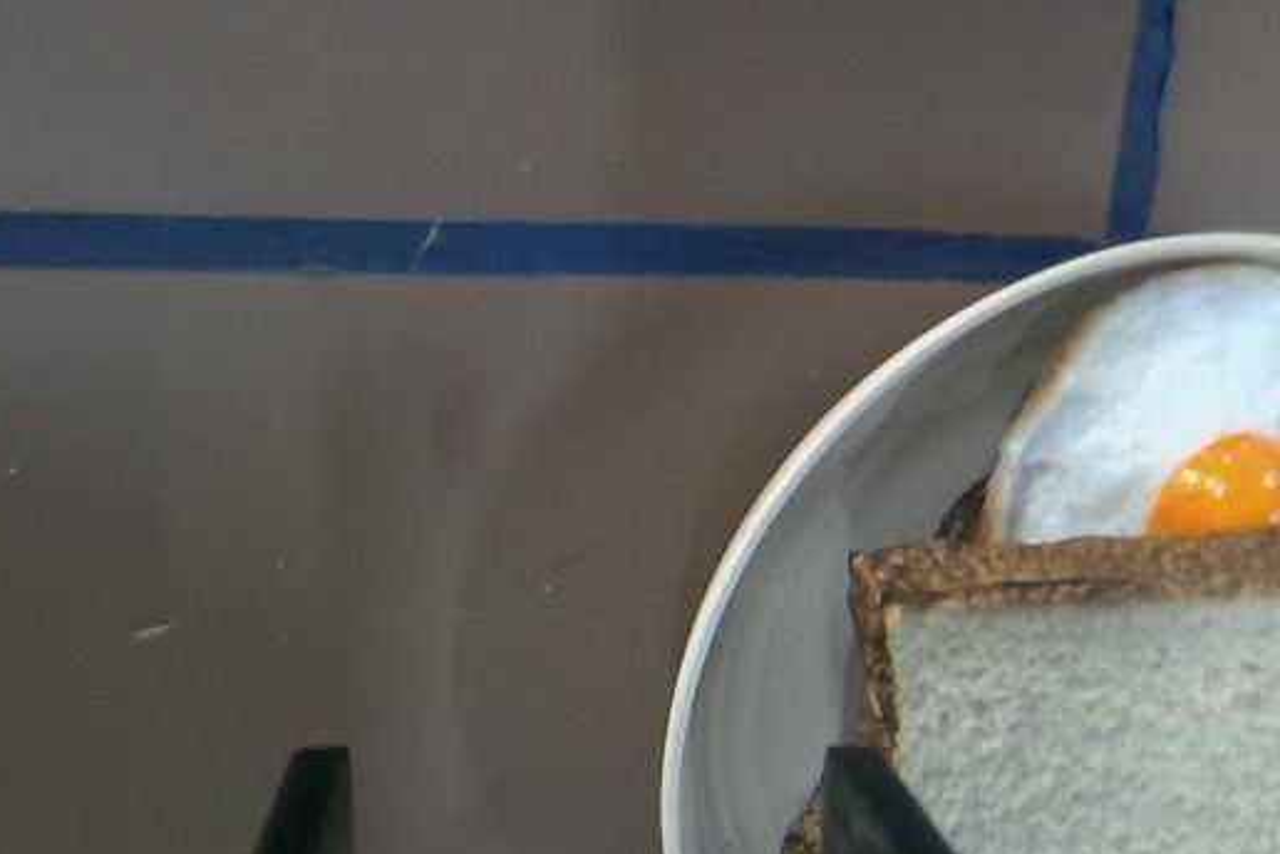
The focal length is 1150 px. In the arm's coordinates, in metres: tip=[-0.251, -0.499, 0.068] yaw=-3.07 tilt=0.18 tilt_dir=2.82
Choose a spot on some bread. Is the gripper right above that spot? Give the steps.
Bread: pixel (1072, 698)
Where the gripper would land: (499, 621)
Gap right in the picture ≈ 0.097 m
Gap up in the picture ≈ -0.008 m
Picture right, in the arm's axes = (cos(yaw), sin(yaw)) = (cos(-3.07), sin(-3.07)) = (-0.997, -0.072)
Picture up, in the arm's axes = (-sin(yaw), cos(yaw)) = (0.072, -0.997)
Move = gap right × picture right + gap up × picture up = 0.097 × (-0.997, -0.072) + (-0.008) × (0.072, -0.997) = (-0.097, 0.001) m
Target = tip + move = (-0.251, -0.499) + (-0.097, 0.001) = (-0.348, -0.498) m
Distance to move = √((-0.097)² + 0.001²) = 0.097 m
Lined up (within 0.02 m)? 0.097 ≥ 0.02, so no
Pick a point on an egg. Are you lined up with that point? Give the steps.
Egg: pixel (1144, 433)
Where the gripper would land: (499, 621)
Gap right in the picture ≈ 0.117 m
Gap up in the picture ≈ 0.037 m
Picture right, in the arm's axes = (cos(yaw), sin(yaw)) = (cos(-3.07), sin(-3.07)) = (-0.997, -0.072)
Picture up, in the arm's axes = (-sin(yaw), cos(yaw)) = (0.072, -0.997)
Move = gap right × picture right + gap up × picture up = 0.117 × (-0.997, -0.072) + 0.037 × (0.072, -0.997) = (-0.114, -0.045) m
Target = tip + move = (-0.251, -0.499) + (-0.114, -0.045) = (-0.365, -0.544) m
Distance to move = √((-0.114)² + (-0.045)²) = 0.123 m
Lined up (within 0.02 m)? 0.123 ≥ 0.02, so no
